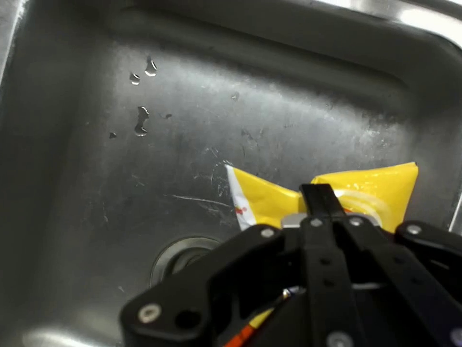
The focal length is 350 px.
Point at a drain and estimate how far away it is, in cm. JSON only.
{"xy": [186, 251], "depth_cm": 38.9}
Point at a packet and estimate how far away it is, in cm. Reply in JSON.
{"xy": [372, 191], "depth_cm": 17.7}
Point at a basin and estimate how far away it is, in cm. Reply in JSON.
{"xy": [136, 93], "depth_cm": 38.3}
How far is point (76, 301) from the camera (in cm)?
40.1
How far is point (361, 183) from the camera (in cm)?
17.9
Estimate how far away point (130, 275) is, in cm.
39.5
